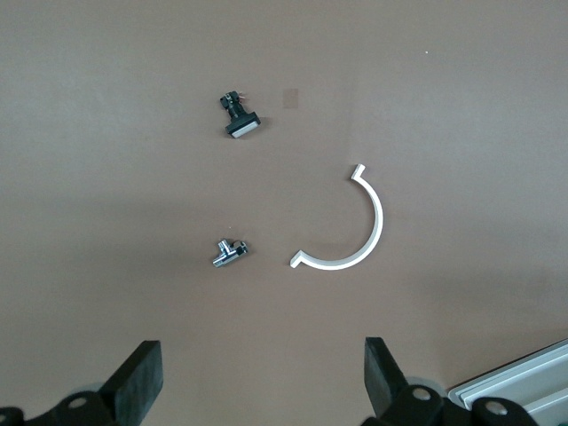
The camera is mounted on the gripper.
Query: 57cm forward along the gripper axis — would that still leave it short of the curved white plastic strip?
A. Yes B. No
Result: B. No
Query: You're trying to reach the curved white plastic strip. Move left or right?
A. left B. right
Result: B. right
